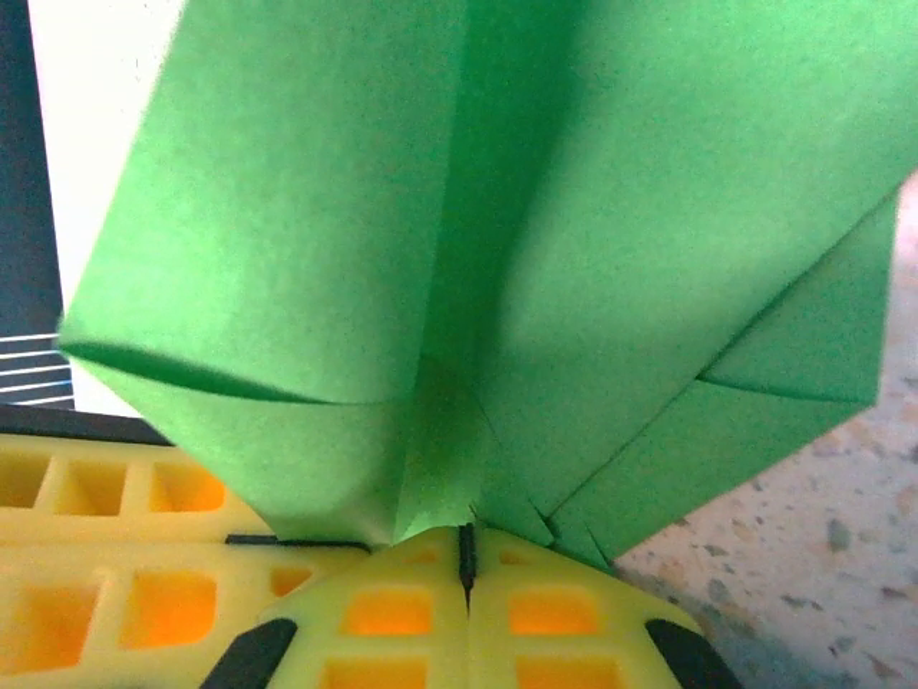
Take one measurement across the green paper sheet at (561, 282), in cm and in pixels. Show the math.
Physical size ≈ 7.4 cm
Edges: (82, 282), (887, 282)
Size in the image = 887 - 82 = 805 px
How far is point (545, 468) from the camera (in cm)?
7.8
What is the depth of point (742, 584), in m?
0.063
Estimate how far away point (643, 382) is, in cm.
6.6
